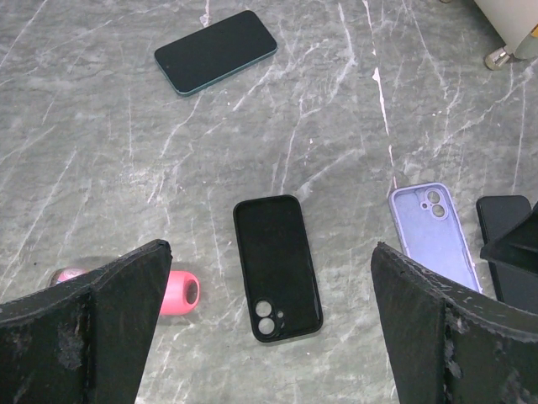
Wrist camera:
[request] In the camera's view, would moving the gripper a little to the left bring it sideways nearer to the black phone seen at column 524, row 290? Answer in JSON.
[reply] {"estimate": "no"}
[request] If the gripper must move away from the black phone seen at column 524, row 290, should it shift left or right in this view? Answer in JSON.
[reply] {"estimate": "left"}
